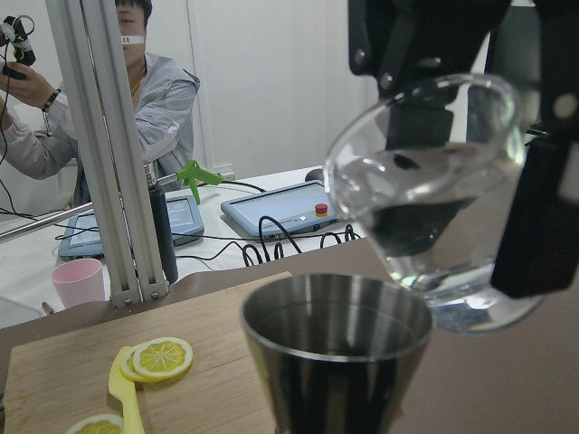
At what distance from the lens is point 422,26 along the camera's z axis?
123 millimetres

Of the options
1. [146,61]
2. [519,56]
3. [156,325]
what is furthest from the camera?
[146,61]

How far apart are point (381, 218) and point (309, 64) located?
2.671m

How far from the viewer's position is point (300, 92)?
265.6 cm

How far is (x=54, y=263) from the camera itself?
866mm

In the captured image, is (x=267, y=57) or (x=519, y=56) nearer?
(x=519, y=56)

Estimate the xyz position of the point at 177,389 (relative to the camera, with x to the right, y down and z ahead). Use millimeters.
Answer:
(-103, 157, 388)

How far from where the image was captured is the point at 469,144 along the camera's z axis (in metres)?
0.116

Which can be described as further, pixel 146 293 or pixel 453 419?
pixel 146 293

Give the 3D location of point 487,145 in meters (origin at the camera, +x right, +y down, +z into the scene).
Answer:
(0.053, -0.020, 0.112)

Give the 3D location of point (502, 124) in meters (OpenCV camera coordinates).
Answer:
(0.055, -0.025, 0.110)

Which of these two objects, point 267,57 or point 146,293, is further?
point 267,57

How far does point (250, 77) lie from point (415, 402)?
7.755 feet

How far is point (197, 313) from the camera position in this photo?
0.492m

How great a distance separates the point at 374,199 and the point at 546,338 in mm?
438

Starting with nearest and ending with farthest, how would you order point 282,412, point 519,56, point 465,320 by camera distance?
point 465,320 < point 282,412 < point 519,56

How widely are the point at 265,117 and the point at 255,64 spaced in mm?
313

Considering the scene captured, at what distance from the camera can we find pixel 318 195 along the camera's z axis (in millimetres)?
1082

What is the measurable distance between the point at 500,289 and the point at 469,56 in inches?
2.87

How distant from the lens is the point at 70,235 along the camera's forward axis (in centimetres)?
92.0

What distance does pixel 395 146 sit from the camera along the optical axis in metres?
0.127

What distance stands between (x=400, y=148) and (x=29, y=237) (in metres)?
1.077

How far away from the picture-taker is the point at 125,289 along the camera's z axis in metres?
0.524
